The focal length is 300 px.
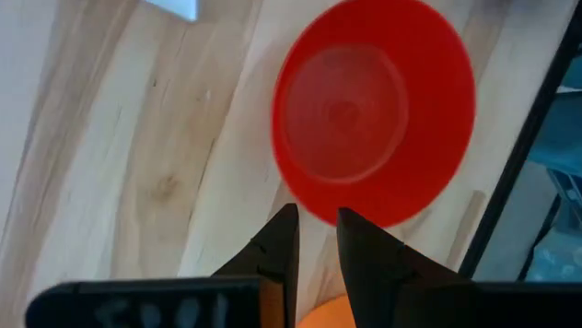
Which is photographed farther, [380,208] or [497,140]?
[497,140]

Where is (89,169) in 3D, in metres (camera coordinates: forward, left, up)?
(0.152, 0.102, -0.003)

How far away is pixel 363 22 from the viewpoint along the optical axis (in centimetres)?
15.9

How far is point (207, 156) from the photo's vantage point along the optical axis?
0.17 m

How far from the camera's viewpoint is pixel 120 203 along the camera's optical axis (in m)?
0.16

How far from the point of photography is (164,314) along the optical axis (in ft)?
0.12

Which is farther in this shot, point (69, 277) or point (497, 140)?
point (497, 140)

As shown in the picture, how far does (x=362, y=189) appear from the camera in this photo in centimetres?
18.7

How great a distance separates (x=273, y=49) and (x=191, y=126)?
63mm

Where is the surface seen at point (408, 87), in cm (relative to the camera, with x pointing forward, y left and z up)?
(18.7, -7.4, 4.8)

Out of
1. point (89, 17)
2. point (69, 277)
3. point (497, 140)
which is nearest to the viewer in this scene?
point (89, 17)

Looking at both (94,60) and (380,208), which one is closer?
(94,60)

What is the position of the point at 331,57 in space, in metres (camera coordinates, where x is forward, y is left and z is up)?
(0.175, -0.024, 0.062)

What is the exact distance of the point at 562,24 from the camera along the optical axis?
23.1 cm

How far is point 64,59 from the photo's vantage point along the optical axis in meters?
0.14

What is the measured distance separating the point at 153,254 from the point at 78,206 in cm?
4.7

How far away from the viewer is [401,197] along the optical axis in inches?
6.85

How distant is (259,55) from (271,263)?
0.13 m

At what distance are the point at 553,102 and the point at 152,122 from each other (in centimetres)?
31.1

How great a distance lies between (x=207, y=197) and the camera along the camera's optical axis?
17.4 centimetres

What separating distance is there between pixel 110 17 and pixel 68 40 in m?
0.02

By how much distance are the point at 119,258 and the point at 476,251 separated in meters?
0.28

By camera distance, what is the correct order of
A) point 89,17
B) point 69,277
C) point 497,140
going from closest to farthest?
point 89,17 → point 69,277 → point 497,140
